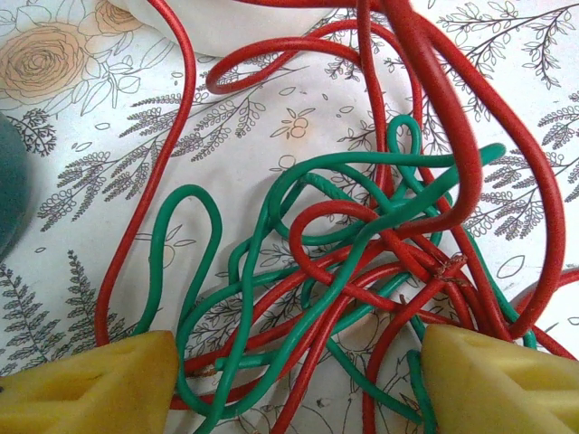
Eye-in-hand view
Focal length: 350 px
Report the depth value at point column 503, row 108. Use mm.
Its depth is about 70 millimeters.

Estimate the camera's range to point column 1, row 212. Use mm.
About 102 millimeters.

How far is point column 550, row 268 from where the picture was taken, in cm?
Point column 550, row 268 sits about 7.1 centimeters away.

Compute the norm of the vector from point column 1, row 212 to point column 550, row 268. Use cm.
Around 14.2 centimeters.

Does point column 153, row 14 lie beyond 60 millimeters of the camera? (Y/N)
Y

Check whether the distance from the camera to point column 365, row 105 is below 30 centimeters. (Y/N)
Y

